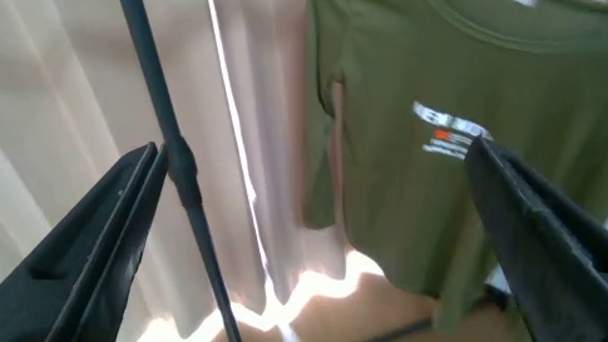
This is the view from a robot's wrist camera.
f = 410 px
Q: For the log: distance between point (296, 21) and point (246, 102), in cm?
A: ~14.8 cm.
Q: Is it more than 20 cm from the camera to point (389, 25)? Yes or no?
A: Yes.
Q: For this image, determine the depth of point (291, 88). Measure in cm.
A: ~67.8 cm.
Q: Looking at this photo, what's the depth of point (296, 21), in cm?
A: ~61.4 cm.
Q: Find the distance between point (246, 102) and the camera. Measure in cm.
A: ~66.3 cm.
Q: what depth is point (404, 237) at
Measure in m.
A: ~0.613 m.
